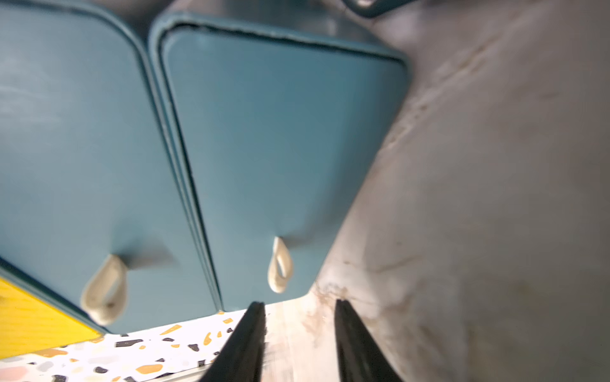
Pointing the fingers straight at the drawer at (284,89) calls for a shift of 0.5cm to the left and 8.4cm up.
The fingertips will meet the white tab handle at (105,292) after a gripper-frame move of 8.0cm to the left, 1.4cm up and 0.3cm back.
The drawer at (284,89) has a depth from the camera of 6.1cm.
